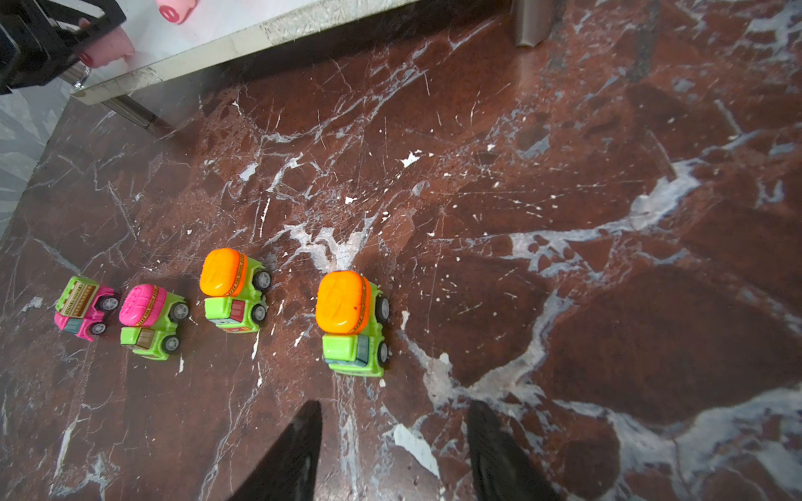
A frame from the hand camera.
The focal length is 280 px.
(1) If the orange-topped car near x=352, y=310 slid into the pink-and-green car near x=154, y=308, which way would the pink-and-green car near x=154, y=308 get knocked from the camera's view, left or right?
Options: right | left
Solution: left
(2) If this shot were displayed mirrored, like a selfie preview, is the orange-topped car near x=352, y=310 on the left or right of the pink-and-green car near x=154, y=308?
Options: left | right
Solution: left
